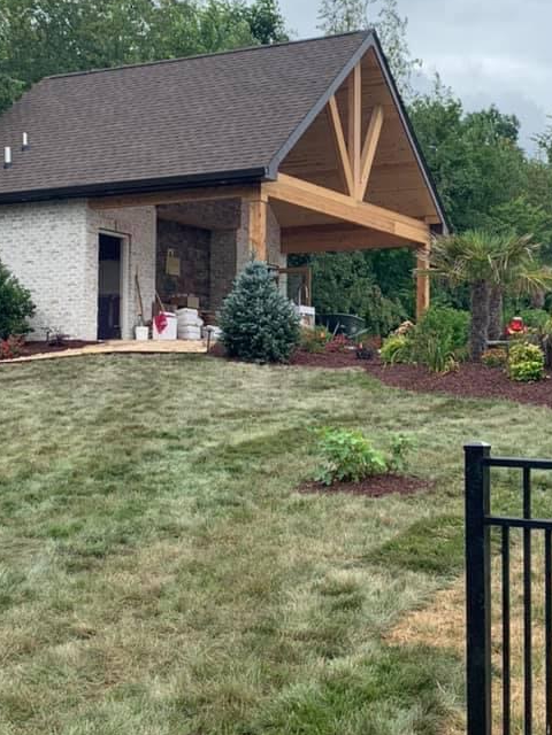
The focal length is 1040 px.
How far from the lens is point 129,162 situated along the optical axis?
17.4 meters

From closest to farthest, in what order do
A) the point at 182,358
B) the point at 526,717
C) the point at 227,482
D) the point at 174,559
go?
the point at 526,717, the point at 174,559, the point at 227,482, the point at 182,358

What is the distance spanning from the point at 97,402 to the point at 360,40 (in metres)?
10.0

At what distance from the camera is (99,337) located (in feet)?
64.4

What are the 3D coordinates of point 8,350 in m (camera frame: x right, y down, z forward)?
(-4.18, -0.26, 16.20)

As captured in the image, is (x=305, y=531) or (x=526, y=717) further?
(x=305, y=531)

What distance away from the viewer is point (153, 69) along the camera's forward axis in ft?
69.7

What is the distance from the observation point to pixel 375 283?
87.3 ft

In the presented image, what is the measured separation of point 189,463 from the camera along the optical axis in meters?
8.73

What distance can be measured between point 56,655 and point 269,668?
1.04 m

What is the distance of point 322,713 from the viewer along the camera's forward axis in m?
4.14

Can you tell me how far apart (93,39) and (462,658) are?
24.7m

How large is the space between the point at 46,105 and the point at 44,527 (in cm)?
1577

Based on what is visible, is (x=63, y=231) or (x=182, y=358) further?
(x=63, y=231)

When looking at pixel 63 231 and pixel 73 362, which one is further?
pixel 63 231

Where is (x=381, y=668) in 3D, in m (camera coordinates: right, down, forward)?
(0.46, 1.33, 4.57)

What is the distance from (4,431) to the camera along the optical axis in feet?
33.9

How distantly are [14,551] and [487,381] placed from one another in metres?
7.18

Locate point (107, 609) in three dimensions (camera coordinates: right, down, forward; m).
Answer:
(-0.89, 1.28, 5.52)

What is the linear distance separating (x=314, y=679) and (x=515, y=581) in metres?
1.91

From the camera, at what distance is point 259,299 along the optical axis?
14.5 m

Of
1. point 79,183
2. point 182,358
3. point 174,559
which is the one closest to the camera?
point 174,559

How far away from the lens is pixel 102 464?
28.8ft
